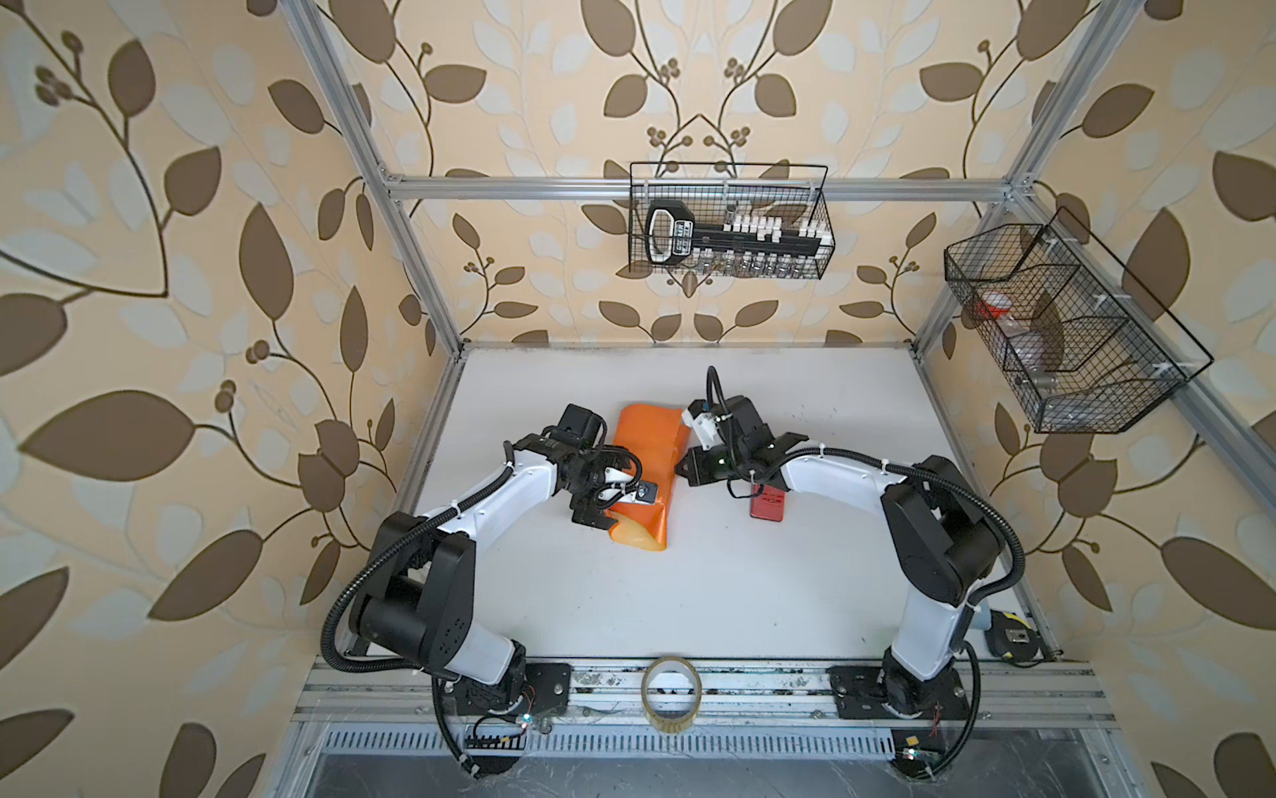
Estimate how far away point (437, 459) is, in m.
1.045
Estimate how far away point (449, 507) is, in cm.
50.2
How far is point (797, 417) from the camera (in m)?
1.080
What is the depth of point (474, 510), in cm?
50.4
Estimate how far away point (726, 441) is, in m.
0.762
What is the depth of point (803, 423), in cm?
108.8
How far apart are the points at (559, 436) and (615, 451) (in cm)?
14.4
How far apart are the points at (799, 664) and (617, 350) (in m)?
0.775
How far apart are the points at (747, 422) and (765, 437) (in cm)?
3.8
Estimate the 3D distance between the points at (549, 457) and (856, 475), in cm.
37.5
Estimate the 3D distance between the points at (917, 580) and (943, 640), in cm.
12.4
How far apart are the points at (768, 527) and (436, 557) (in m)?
0.639
